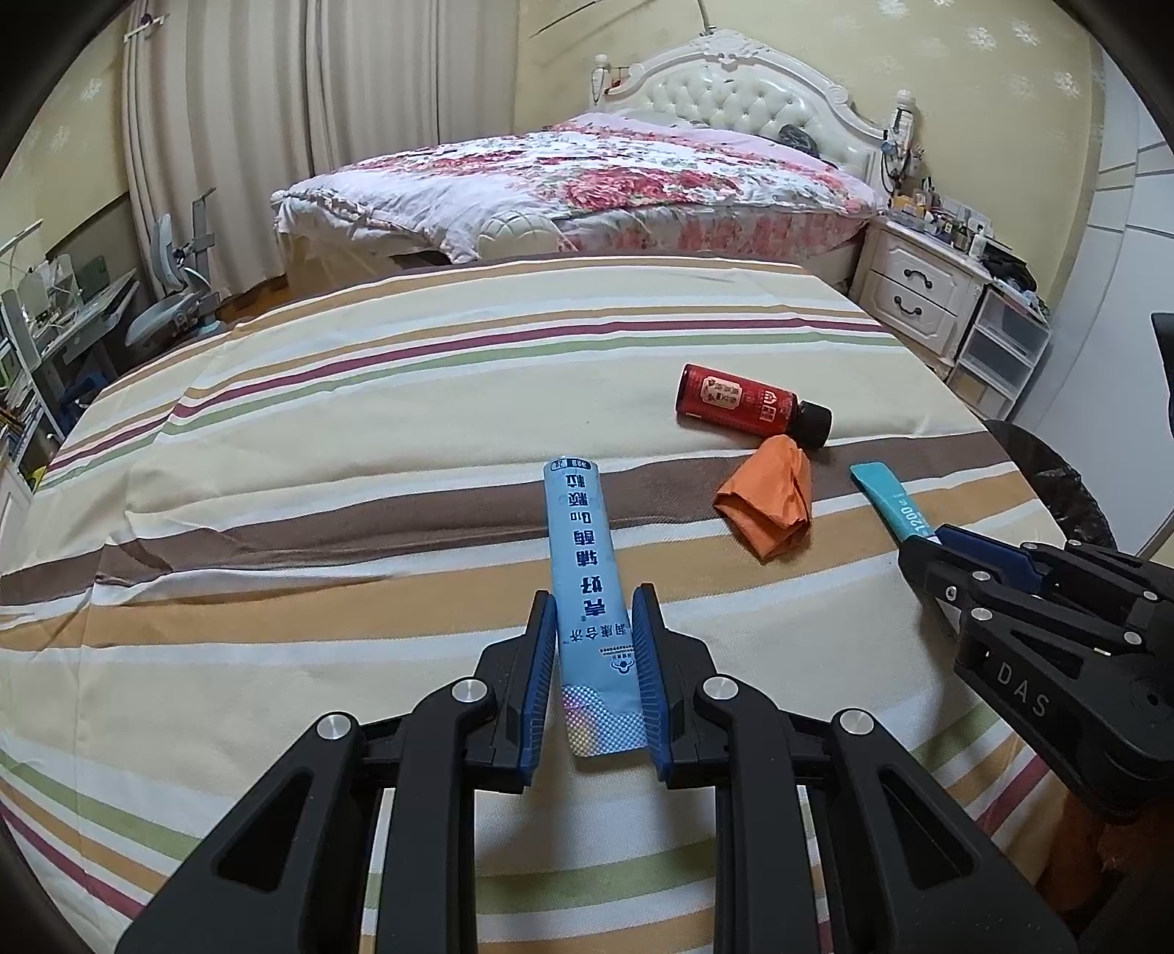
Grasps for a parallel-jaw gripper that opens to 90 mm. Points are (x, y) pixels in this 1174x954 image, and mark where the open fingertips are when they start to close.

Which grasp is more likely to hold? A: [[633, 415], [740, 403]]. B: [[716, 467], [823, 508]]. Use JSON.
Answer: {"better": "B", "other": "finger_hits_object"}

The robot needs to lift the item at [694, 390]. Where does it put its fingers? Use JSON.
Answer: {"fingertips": [[723, 448], [831, 494]]}

